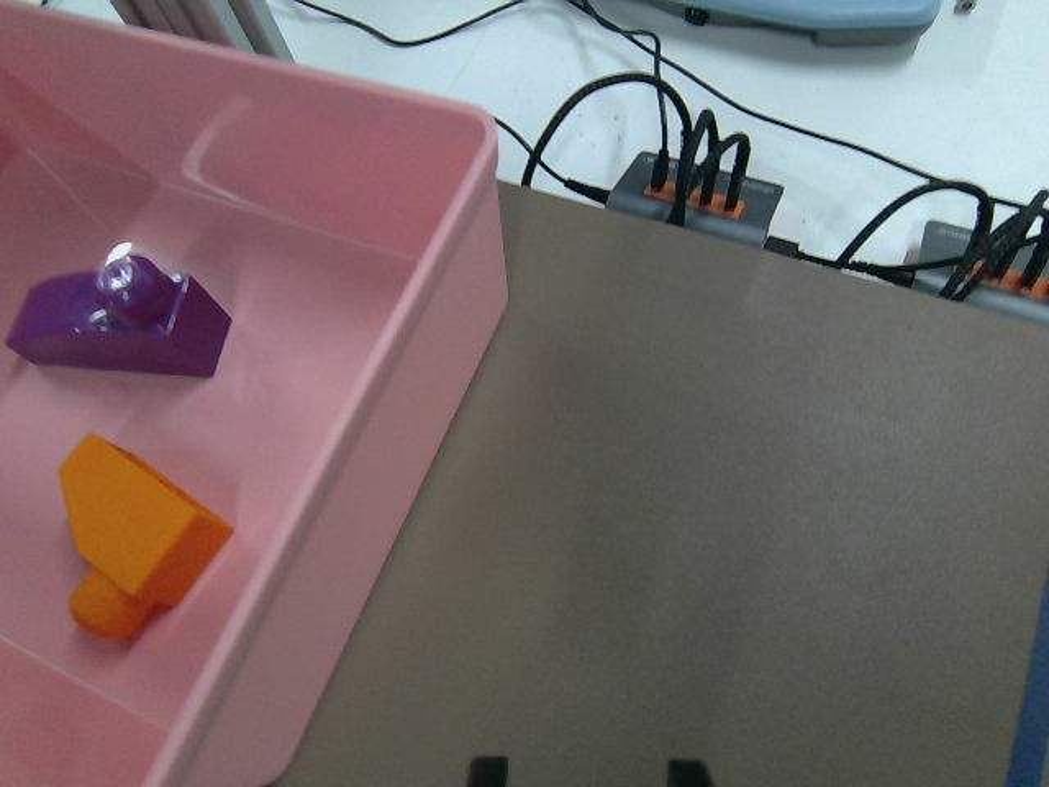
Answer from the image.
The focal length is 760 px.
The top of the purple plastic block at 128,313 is six centimetres above the table.
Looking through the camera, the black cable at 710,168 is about thirty-nine centimetres away.
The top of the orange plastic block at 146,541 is three centimetres above the table.
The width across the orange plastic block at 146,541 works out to six centimetres.
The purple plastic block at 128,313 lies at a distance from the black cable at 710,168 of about twenty-eight centimetres.
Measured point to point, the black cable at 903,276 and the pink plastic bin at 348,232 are twenty-nine centimetres apart.
